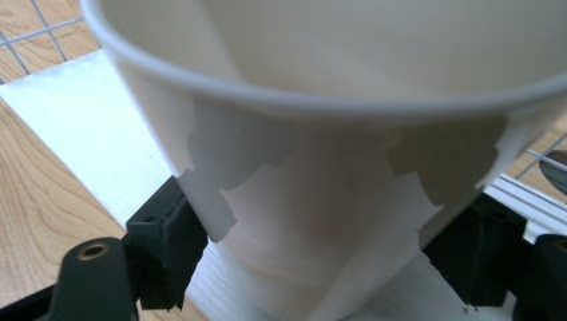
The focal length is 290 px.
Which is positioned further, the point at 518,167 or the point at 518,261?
the point at 518,167

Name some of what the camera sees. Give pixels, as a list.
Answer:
- cup (321,166)

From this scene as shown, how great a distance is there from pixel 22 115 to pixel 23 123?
0.02 metres

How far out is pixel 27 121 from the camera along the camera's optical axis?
16.8 centimetres

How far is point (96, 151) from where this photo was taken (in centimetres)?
15.5

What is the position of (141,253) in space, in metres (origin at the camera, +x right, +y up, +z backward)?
(-0.033, -0.021, -0.066)

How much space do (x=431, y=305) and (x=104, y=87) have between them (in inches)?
8.63

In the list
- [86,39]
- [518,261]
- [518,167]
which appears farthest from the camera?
[86,39]

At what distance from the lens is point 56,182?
0.16 meters

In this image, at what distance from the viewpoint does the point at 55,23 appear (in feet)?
0.90

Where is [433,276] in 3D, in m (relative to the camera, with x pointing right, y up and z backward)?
(0.063, -0.049, -0.121)

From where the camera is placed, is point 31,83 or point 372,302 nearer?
point 372,302

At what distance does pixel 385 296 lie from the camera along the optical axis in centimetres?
11.6

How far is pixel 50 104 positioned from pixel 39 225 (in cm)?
7.8

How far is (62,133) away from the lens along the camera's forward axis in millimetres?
163

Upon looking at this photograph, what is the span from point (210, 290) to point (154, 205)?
0.189 ft

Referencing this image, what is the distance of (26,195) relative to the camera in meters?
0.15

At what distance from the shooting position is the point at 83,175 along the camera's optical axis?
0.477 ft
